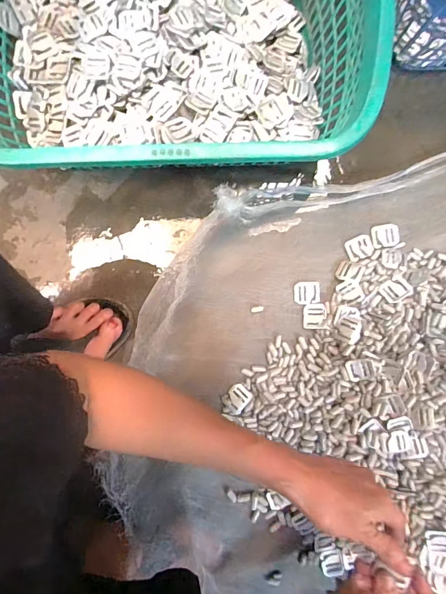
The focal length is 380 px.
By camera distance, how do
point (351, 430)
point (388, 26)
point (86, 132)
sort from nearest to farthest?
point (388, 26)
point (86, 132)
point (351, 430)

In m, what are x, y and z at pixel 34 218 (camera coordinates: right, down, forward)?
(-0.262, -0.109, 0.526)

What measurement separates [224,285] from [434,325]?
0.891ft

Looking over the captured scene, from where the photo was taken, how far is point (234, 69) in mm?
467

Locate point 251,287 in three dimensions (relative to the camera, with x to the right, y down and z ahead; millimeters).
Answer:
(39, -13, 524)

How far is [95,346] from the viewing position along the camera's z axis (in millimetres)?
493

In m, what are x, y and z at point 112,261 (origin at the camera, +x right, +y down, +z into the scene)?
(-0.156, -0.050, 0.535)

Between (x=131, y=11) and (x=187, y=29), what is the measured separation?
66 mm

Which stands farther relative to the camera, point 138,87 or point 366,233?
point 366,233

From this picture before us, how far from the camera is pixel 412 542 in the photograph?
0.502 m

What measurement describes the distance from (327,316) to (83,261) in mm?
346

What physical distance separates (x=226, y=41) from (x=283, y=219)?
23.2 centimetres

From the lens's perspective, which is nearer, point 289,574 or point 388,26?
point 388,26

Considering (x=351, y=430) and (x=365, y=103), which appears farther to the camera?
(x=351, y=430)

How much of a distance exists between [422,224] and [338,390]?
0.829ft

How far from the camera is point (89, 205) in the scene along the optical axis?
52.7cm

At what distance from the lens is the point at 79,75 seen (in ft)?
1.433

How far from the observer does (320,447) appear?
1.657 ft

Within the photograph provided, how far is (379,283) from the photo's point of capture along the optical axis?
0.507 metres

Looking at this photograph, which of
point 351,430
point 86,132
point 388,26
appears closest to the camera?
point 388,26

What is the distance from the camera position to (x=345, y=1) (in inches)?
17.15

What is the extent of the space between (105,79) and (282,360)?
0.410 m

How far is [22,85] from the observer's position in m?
0.465
